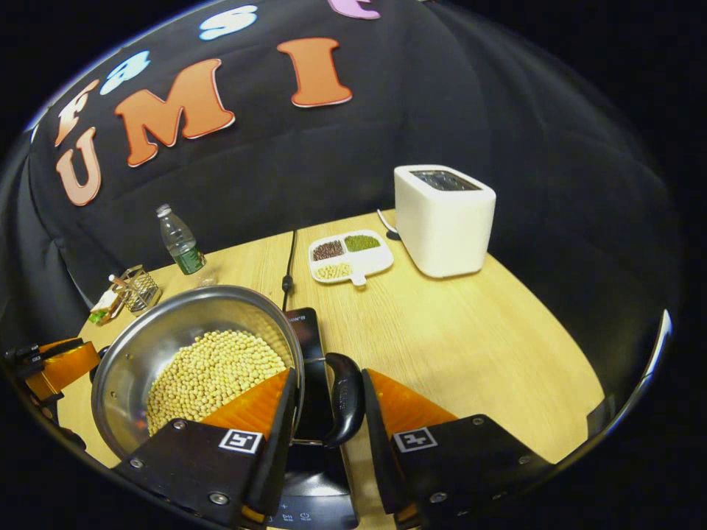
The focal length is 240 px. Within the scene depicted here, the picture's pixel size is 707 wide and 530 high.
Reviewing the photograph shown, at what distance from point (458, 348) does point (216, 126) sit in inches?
30.52

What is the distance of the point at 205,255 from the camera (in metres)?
0.65

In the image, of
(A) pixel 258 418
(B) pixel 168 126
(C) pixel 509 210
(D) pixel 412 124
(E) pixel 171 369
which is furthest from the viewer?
(C) pixel 509 210

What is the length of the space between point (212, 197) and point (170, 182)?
0.15m

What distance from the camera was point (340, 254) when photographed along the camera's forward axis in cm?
47.0

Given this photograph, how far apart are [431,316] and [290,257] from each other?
33.8 cm

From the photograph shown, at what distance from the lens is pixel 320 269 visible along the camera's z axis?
0.45 metres

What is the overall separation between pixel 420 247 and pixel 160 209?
0.51 metres

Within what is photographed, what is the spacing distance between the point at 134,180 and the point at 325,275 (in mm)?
688

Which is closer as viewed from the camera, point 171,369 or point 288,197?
point 171,369

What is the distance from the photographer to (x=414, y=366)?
0.27m

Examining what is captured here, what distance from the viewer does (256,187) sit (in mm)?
602

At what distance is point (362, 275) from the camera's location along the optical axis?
414 millimetres

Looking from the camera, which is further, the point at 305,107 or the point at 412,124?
the point at 412,124

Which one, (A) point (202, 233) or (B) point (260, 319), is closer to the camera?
(B) point (260, 319)

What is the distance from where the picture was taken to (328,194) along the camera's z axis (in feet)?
2.23

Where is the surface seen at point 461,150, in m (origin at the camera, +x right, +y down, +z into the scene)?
(0.404, -0.465, 0.692)

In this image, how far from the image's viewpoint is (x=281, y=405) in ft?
0.32

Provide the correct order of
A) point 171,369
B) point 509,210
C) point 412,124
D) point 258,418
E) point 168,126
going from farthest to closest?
point 509,210, point 412,124, point 168,126, point 171,369, point 258,418

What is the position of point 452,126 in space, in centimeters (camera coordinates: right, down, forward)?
(36.2, -54.1, 62.7)

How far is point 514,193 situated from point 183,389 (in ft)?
3.42

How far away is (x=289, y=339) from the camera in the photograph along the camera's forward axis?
0.17 metres

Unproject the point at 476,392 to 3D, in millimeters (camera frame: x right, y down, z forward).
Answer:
(158, 172, 218)
